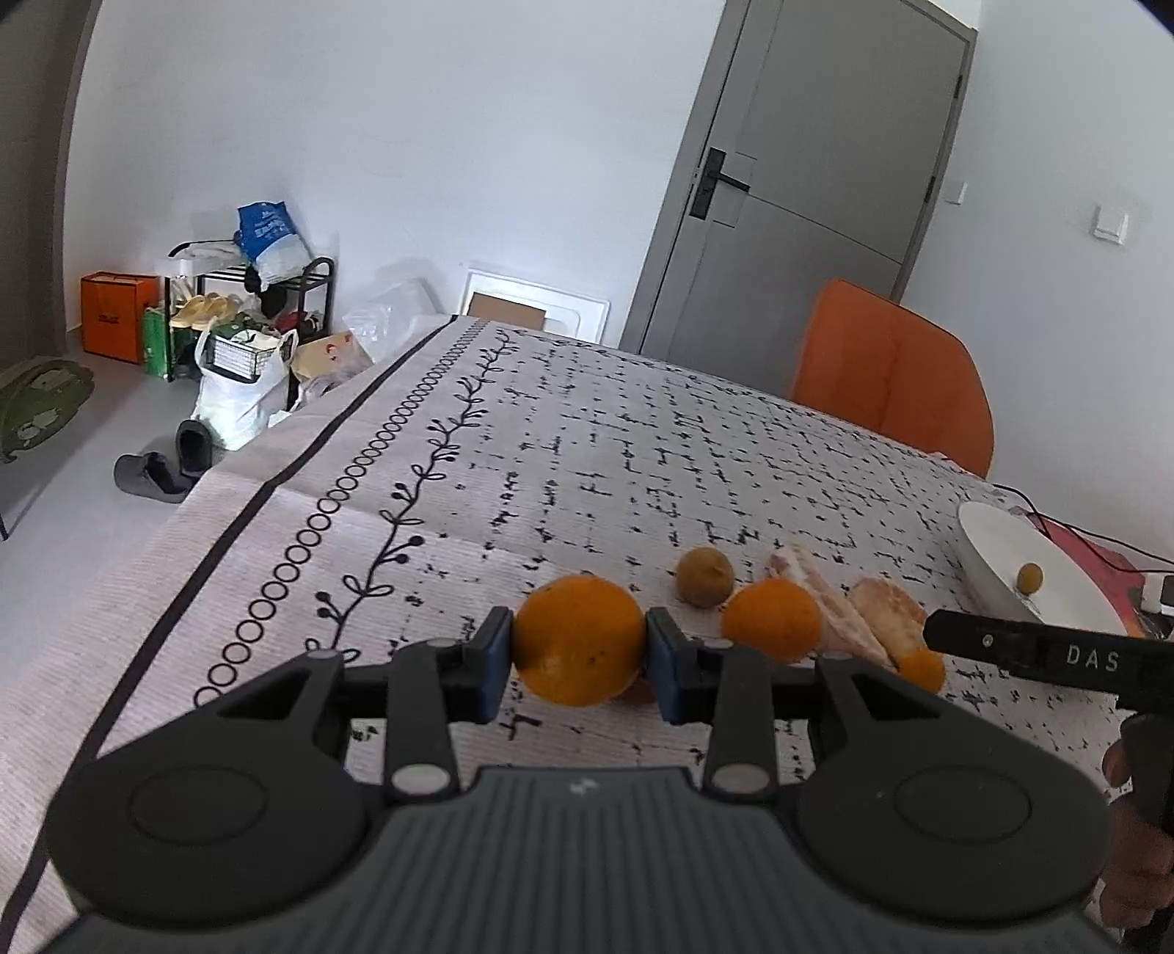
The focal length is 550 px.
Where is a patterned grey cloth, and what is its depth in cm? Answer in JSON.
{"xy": [491, 465], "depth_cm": 28.8}
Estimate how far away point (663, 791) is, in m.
0.057
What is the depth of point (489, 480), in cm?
27.6
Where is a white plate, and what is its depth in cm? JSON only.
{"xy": [996, 541], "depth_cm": 36.5}
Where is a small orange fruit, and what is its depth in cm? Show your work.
Position in the image: (580, 627)
Endpoints: (578, 576), (578, 706)
Size in pixels = 706 - 576 = 130 px
Actual size ≈ 3.2 cm
Depth = focal length · actual size / size in pixels = 550 · 3.2 / 130 = 13.5 cm
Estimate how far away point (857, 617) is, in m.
0.240
